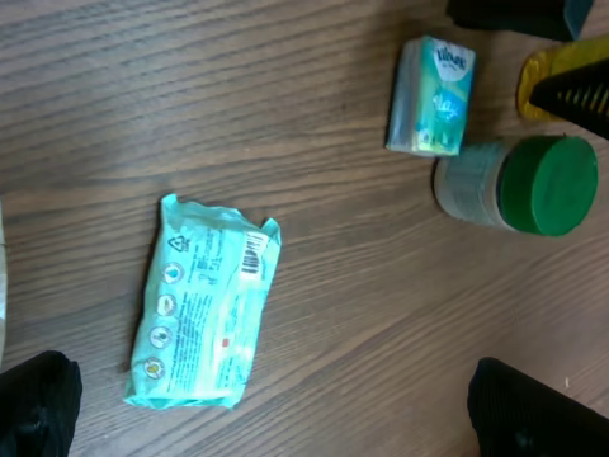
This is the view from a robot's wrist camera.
(1) Determine whether the gripper fingers lie to the left or right of the green wipes packet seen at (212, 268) in image coordinates.
Solution: right
(2) Gripper fingertips to the barcode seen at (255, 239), straight line: more than 360 millimeters?
Solution: no
